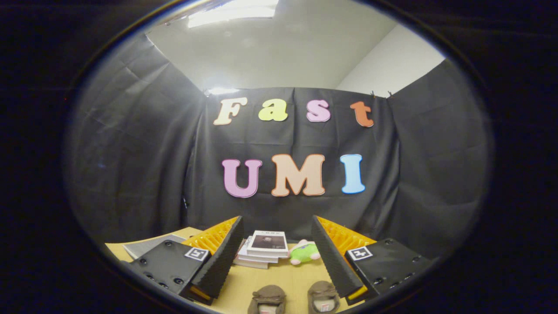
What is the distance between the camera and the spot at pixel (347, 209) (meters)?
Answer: Its depth is about 0.860 m.
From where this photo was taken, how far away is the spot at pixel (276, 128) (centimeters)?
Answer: About 105.2 cm.
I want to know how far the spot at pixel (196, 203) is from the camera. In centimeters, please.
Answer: Approximately 91.1 cm.
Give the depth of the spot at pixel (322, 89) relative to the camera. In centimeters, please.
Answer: Somewhere near 114.1 cm.
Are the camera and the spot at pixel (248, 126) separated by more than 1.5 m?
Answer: no
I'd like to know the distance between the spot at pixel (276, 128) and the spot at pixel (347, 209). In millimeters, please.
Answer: My estimate is 839 mm.
